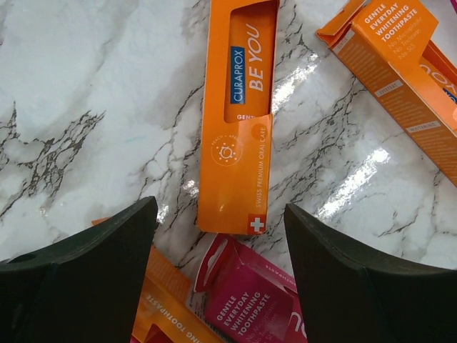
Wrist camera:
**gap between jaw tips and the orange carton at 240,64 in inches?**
3.1

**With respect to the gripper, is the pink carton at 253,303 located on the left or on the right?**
right

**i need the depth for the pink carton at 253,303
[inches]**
5.5

